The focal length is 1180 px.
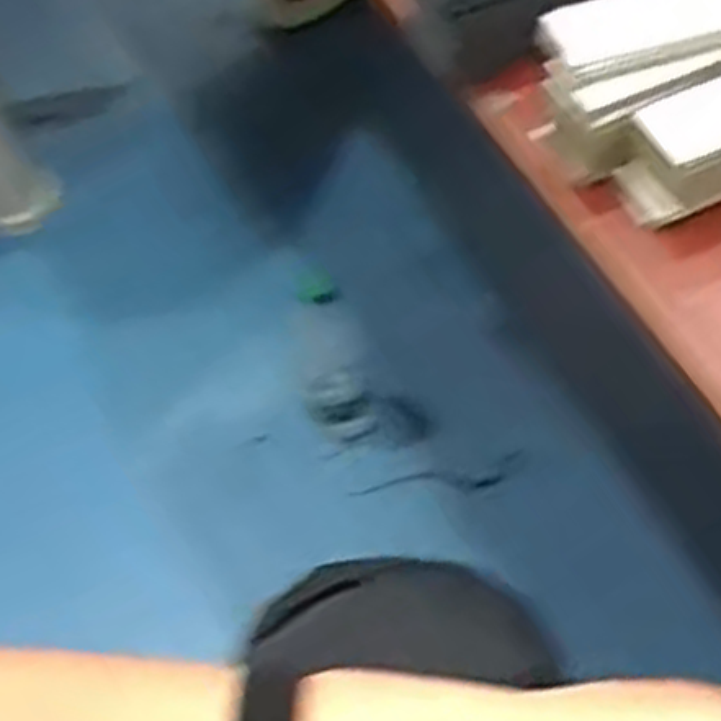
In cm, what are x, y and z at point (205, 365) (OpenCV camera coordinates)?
(-16.7, 0.6, 134.9)

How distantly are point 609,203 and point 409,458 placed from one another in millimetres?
814

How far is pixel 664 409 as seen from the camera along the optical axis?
44.14 inches

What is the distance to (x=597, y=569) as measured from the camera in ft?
3.891

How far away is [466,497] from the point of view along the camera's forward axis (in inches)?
49.87

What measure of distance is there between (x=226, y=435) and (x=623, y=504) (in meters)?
0.432

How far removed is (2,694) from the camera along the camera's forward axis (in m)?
0.375

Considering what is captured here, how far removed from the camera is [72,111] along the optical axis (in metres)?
1.653

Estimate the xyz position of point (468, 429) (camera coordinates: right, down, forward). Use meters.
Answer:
(0.120, 0.075, 1.293)

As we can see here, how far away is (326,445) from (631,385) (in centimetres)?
33.3

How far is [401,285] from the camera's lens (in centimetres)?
153.2

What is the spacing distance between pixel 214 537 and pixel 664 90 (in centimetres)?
99.4

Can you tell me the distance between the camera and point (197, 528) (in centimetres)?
136.9

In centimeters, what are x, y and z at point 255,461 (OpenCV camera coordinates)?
(-10.8, 10.9, 129.5)

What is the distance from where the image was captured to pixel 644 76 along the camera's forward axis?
0.453 metres

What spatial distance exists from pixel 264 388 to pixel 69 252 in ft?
1.133

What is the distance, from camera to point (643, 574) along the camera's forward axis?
1.159 meters

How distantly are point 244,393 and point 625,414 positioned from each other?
41.4 cm
